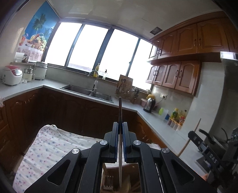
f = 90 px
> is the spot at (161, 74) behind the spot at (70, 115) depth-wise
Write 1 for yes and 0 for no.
1
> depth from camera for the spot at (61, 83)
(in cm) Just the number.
139.1
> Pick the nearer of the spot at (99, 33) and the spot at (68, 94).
spot at (68, 94)
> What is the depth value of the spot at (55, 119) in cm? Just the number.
107.8
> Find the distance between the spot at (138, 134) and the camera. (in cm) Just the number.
108.4
